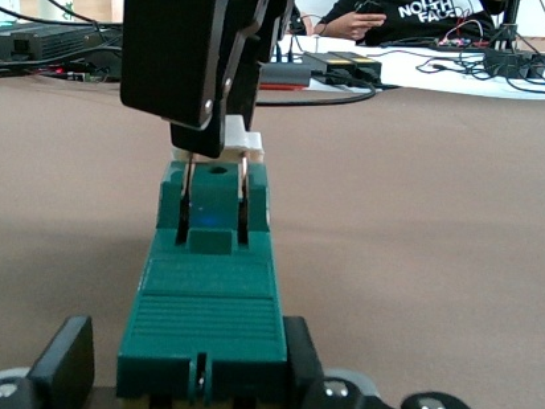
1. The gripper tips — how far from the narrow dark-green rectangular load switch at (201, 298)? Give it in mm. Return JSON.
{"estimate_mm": 26}
